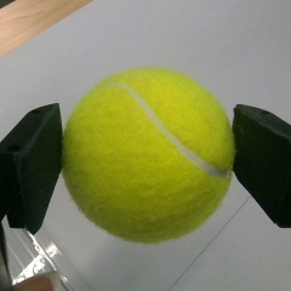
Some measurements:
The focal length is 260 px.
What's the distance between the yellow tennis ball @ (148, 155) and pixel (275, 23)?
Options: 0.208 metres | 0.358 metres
0.358 metres
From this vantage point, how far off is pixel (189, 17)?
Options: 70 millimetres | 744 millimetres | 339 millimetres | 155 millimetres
339 millimetres
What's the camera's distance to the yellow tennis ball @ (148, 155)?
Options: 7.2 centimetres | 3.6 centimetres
7.2 centimetres
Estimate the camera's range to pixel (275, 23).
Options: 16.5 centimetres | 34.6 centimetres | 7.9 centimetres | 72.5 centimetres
34.6 centimetres
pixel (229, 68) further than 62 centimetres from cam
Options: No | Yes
No
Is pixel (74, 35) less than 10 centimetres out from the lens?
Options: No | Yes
No
